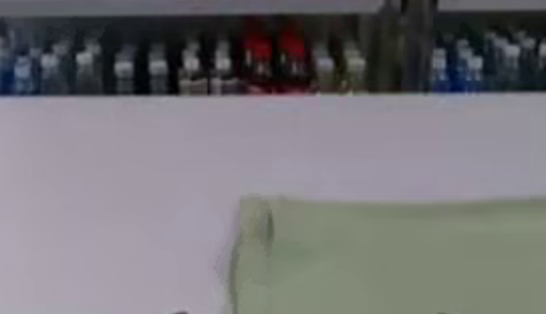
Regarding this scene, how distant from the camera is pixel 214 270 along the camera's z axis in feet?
1.227

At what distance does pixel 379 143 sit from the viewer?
533 millimetres

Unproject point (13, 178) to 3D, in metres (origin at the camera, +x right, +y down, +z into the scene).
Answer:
(-0.184, 0.015, 0.469)

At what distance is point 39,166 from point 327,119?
0.238m

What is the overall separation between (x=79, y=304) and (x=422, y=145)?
0.986ft

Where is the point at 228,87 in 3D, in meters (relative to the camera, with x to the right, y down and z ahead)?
(-0.095, -0.149, 1.436)

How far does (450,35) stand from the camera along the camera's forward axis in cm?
162.9

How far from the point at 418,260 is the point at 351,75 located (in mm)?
1100

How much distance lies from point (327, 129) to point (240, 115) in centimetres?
7.8

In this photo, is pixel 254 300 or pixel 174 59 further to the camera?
pixel 174 59

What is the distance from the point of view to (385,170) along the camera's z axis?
1.607 ft

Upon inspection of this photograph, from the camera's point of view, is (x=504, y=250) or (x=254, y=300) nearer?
(x=254, y=300)

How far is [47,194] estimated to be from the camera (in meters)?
0.449

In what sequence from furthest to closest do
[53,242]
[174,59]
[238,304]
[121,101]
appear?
1. [174,59]
2. [121,101]
3. [53,242]
4. [238,304]

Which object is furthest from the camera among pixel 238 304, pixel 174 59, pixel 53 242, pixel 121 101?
pixel 174 59

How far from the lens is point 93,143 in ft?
1.718

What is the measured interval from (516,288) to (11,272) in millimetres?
280

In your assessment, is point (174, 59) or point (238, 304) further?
point (174, 59)

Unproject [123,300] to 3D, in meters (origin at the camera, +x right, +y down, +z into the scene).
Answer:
(-0.079, 0.076, 0.349)

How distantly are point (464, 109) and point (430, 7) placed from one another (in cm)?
75.9

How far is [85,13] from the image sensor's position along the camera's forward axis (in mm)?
1342

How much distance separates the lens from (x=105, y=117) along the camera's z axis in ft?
1.871

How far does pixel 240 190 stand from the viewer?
1.509 feet
